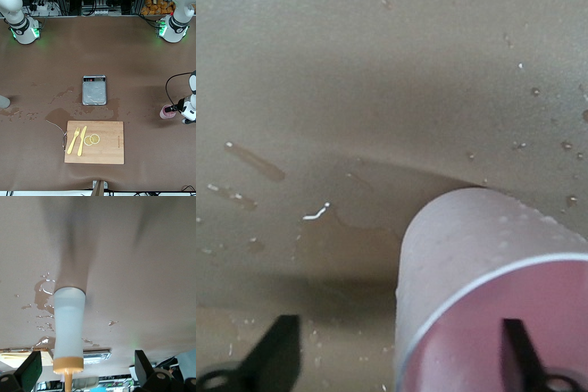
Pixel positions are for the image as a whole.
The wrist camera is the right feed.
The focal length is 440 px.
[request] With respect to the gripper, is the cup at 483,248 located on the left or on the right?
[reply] Right
